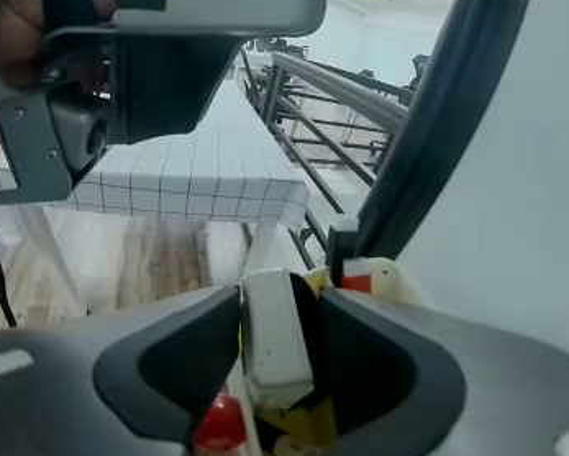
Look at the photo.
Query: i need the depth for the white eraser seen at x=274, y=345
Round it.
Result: I'd say 10 cm.
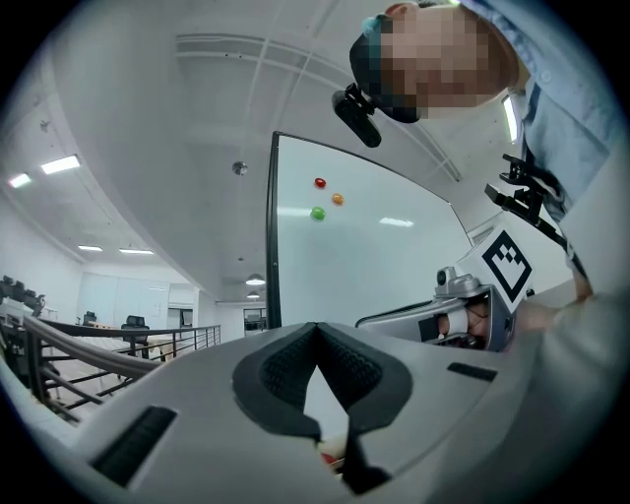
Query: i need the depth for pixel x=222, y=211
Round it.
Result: I'd say 226 cm.
